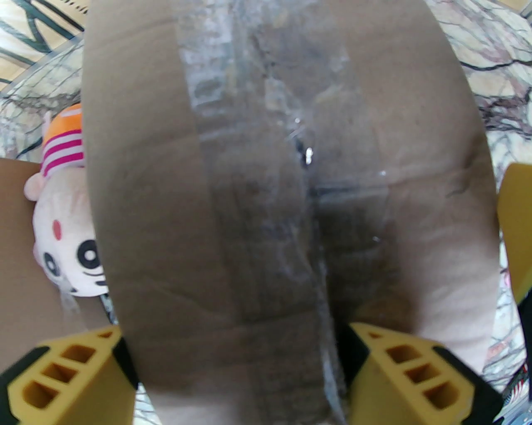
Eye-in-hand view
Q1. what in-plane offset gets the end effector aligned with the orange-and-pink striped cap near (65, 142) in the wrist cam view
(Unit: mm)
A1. 133 mm left, then 41 mm up

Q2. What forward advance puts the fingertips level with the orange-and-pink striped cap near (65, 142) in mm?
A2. About 135 mm

